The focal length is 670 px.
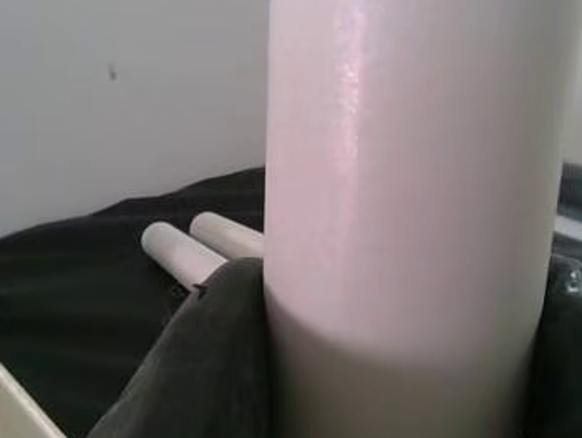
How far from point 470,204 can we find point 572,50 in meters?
0.021

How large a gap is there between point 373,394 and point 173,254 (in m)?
0.369

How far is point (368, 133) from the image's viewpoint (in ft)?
0.221

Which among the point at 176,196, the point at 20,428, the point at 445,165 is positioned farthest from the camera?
the point at 176,196

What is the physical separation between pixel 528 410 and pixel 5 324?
405 mm

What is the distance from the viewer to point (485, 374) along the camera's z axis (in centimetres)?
7.1

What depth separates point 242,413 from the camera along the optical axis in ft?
0.221

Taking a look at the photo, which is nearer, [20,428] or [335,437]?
[335,437]

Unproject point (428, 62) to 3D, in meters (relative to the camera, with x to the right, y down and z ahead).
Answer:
(0.013, -0.015, 0.065)

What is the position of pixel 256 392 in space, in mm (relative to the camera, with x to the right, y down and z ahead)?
(-4, 19, 73)

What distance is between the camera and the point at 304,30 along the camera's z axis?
7.2 centimetres

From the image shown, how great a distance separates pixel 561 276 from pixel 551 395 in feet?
0.050

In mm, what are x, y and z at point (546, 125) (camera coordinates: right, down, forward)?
(27, -10, 69)

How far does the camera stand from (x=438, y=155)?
0.216ft

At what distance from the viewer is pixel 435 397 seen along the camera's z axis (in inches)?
2.79

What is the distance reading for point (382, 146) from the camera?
0.219 ft

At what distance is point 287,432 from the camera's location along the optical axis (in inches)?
3.11

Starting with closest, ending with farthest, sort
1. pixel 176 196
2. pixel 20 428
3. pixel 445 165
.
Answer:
pixel 445 165
pixel 20 428
pixel 176 196

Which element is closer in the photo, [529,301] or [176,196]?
[529,301]

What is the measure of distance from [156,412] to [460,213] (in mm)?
35

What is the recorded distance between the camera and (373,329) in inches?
2.75

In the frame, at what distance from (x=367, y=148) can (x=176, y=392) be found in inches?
1.19
